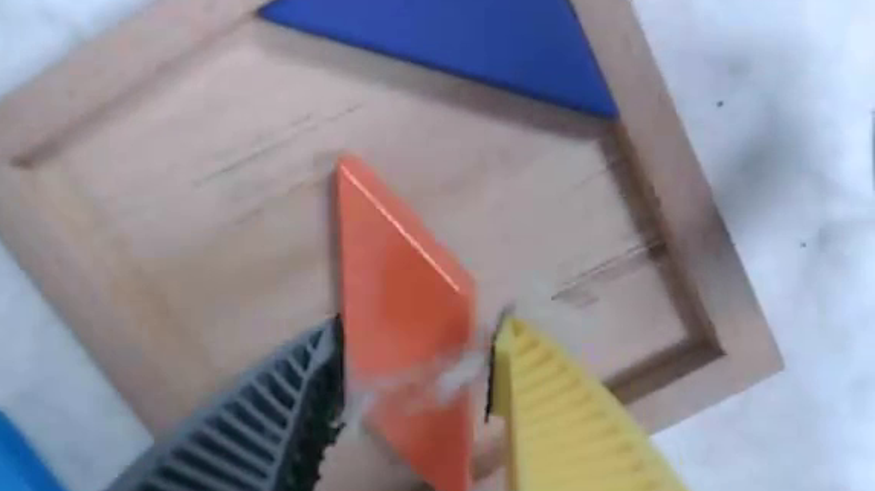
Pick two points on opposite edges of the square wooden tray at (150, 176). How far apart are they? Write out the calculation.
True span ≈ 12.1 cm
Edge pixels: (76, 331), (661, 84)
Span in the image = √((661 - 76)² + (331 - 84)²) = 635 px
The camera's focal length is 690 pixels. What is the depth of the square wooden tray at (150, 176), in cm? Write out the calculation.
Depth = focal length · true span / span in the image = 690 · 12.1 / 635 = 13.1 cm
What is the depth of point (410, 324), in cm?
12.7
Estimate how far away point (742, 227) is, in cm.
14.0
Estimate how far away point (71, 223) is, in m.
0.133
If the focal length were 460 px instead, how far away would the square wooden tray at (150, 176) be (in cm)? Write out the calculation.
Depth = focal length · true span / span in the image = 460 · 12.1 / 635 = 8.8 cm
